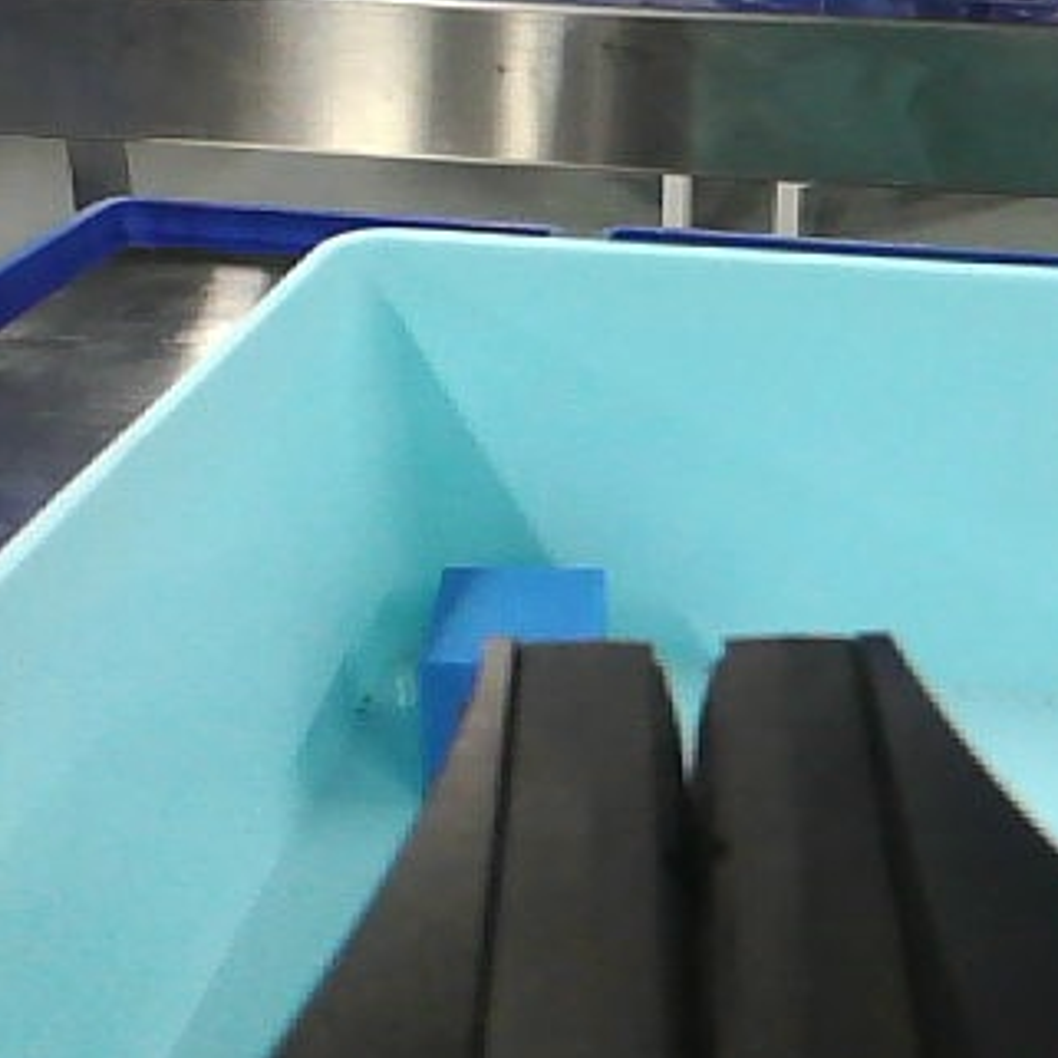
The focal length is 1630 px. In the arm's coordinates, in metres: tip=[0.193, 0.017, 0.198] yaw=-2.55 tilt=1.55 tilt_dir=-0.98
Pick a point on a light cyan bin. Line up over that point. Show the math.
Light cyan bin: at (54, 690)
Spot straight below the gripper: (685, 709)
Gap right in the image ≈ -0.091 m
Gap up in the image ≈ 0.100 m
Image right, in the arm's axes = (cos(yaw), sin(yaw)) = (cos(-2.55), sin(-2.55)) = (-0.830, -0.558)
Image up, in the arm's axes = (-sin(yaw), cos(yaw)) = (0.558, -0.830)
Move = gap right · image right + gap up · image up = -0.091 · (-0.830, -0.558) + 0.100 · (0.558, -0.830) = (0.131, -0.032) m
Target = tip + move = (0.193, 0.017) + (0.131, -0.032) = (0.324, -0.015) m
Length of the move = √(0.131² + (-0.032)²) = 0.135 m
Lined up before moving (within 0.02 m)? 0.135 ≥ 0.02, so no
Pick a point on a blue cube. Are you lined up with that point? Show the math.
Blue cube: at (512, 604)
Spot straight below the gripper: (685, 709)
Gap right in the image ≈ -0.033 m
Gap up in the image ≈ 0.182 m
Image right, in the arm's axes = (cos(yaw), sin(yaw)) = (cos(-2.55), sin(-2.55)) = (-0.830, -0.558)
Image up, in the arm's axes = (-sin(yaw), cos(yaw)) = (0.558, -0.830)
Move = gap right · image right + gap up · image up = -0.033 · (-0.830, -0.558) + 0.182 · (0.558, -0.830) = (0.129, -0.133) m
Target = tip + move = (0.193, 0.017) + (0.129, -0.133) = (0.322, -0.116) m
Length of the move = √(0.129² + (-0.133)²) = 0.185 m
Lined up (within 0.02 m)? 0.185 ≥ 0.02, so no
